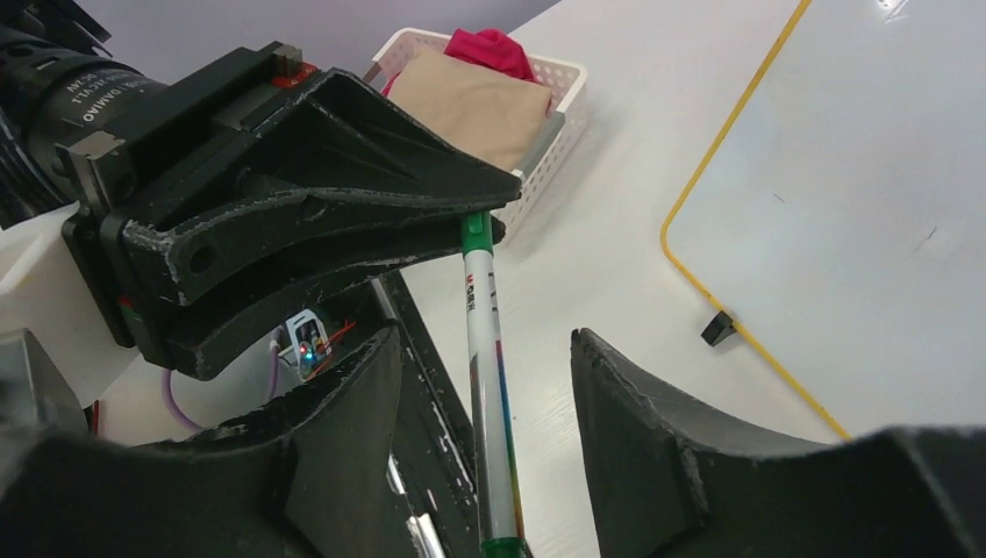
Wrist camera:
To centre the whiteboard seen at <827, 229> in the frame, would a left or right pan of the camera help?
Right.

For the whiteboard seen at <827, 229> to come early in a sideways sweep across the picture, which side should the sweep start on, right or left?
Right.

